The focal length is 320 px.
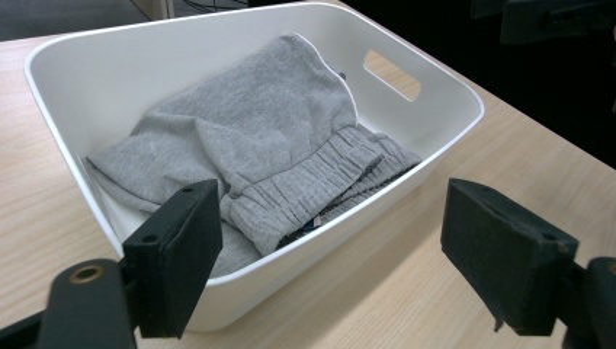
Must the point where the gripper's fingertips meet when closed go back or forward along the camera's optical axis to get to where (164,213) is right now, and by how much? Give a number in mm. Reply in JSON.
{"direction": "back", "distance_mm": 40}

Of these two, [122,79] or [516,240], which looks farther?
[122,79]

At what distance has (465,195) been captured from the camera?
0.086 metres

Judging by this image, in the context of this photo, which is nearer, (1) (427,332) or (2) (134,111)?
(1) (427,332)

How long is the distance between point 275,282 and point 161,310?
123 millimetres

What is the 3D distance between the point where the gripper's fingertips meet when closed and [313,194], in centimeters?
11.6

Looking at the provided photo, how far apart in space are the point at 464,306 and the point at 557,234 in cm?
20.4

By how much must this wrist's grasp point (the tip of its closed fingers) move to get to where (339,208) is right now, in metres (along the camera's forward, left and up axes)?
(0.122, -0.014, -0.018)

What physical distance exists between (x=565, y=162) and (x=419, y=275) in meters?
0.289

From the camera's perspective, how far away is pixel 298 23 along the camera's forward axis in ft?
1.050

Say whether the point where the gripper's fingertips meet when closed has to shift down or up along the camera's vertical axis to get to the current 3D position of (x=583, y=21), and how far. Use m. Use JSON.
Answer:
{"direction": "up", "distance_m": 0.089}

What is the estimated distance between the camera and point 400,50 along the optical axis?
0.293 m

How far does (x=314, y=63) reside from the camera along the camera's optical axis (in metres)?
0.299

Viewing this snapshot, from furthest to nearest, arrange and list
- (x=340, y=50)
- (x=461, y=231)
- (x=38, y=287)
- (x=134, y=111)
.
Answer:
(x=340, y=50) → (x=134, y=111) → (x=38, y=287) → (x=461, y=231)

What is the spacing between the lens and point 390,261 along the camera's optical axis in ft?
0.817

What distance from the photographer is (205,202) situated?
0.080 metres

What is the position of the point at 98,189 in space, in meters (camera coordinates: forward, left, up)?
(0.231, 0.155, -0.011)

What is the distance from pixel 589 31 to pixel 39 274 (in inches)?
13.60

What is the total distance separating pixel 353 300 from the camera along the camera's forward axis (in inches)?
8.76

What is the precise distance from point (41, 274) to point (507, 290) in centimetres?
24.3

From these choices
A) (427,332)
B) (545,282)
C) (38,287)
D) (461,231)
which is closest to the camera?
(545,282)

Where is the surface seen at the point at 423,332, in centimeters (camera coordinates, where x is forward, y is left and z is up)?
(21.8, -8.0, -11.0)

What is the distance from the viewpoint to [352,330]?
0.686 feet

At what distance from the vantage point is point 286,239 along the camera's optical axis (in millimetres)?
203

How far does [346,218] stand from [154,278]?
104 mm

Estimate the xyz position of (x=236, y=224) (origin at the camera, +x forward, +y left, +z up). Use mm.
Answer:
(209, 48, -33)

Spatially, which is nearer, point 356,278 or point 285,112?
point 356,278
